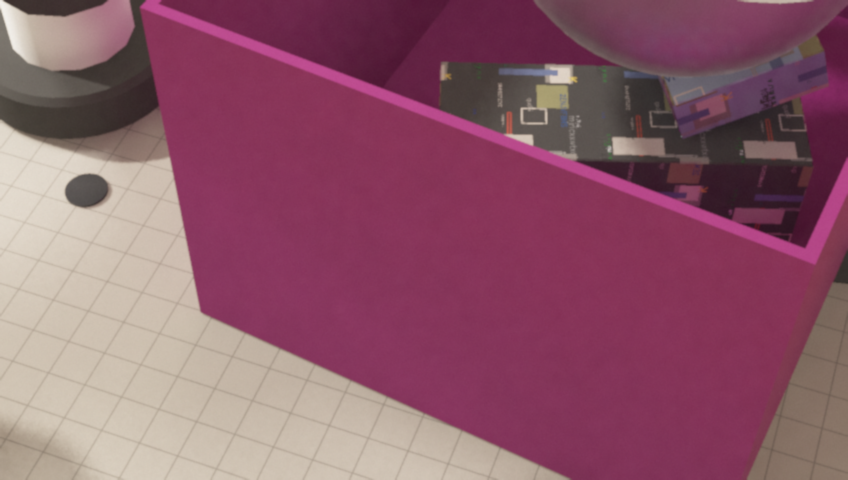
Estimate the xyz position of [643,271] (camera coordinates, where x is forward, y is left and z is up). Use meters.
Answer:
(0.575, -0.088, -0.013)

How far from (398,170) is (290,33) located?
0.168m

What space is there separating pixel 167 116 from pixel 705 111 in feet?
0.928

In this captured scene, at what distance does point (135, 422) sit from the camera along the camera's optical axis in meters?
0.739

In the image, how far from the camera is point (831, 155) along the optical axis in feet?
2.803

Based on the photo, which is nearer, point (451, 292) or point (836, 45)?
point (451, 292)

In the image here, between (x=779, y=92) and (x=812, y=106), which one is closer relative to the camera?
(x=779, y=92)

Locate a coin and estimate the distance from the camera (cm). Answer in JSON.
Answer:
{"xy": [86, 190], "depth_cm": 83.8}

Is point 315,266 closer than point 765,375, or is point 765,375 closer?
point 765,375

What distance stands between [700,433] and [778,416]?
0.124 metres

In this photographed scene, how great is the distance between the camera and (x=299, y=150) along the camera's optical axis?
63.0 cm

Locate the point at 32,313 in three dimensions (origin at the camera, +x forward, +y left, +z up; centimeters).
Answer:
(78.3, 21.5, -4.0)

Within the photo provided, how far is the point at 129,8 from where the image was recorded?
86.5 centimetres

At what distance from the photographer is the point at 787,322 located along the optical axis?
55.5 cm

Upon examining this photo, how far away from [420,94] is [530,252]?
30.3cm

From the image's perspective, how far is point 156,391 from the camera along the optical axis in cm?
75.1

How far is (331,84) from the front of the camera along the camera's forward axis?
23.10 inches

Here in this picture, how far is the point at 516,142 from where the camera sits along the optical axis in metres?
0.563
